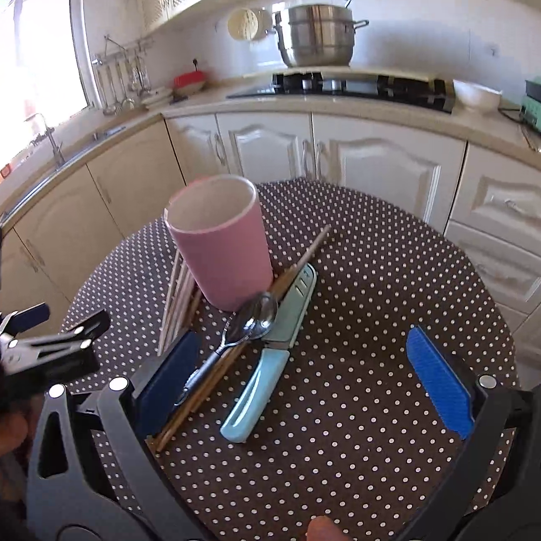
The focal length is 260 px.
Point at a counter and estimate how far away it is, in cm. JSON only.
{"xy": [385, 112], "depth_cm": 50.7}
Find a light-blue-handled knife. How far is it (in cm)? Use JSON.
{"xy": [259, 382], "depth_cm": 19.1}
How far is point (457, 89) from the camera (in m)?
0.512
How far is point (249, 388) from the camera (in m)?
0.188
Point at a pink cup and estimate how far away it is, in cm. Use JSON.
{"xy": [222, 246], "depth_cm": 19.6}
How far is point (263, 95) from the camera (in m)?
0.714
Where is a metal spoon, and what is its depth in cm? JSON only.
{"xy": [251, 320], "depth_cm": 21.9}
